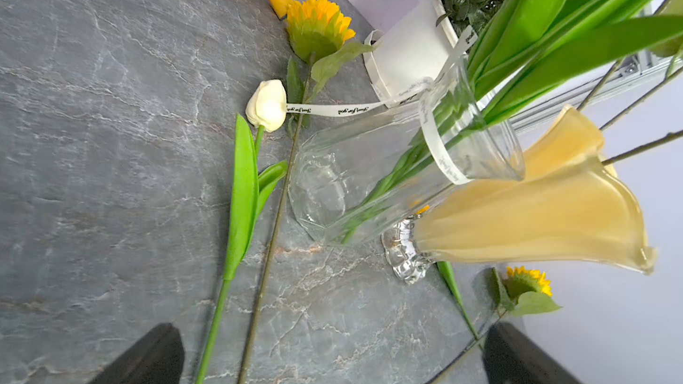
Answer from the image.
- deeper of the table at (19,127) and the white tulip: The white tulip.
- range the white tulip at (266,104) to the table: 160 mm.
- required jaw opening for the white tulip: 34 mm.
